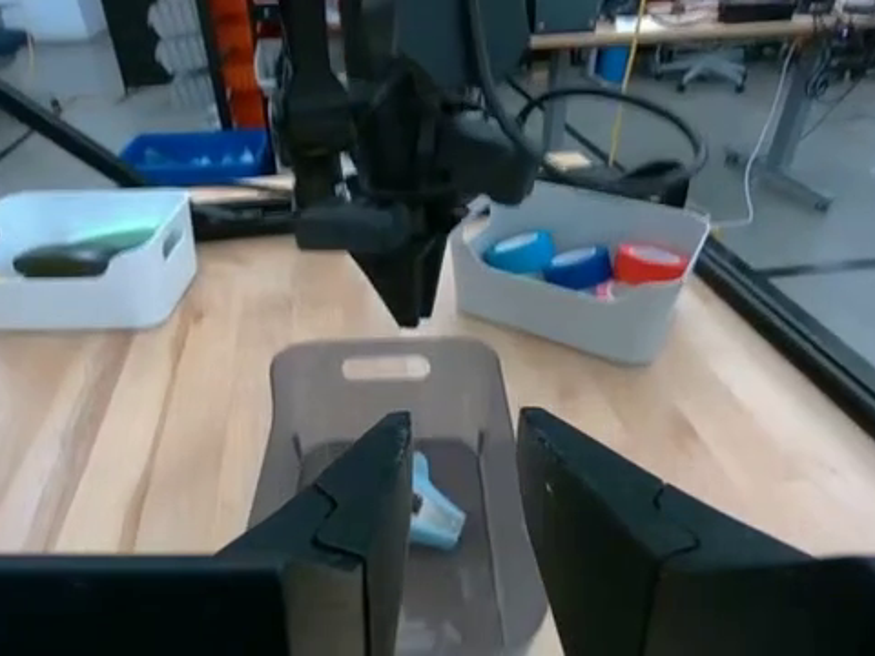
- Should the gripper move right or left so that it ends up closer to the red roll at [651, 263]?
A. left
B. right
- B
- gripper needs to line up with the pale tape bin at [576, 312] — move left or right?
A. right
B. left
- A
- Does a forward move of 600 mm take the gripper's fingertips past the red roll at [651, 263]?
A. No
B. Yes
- B
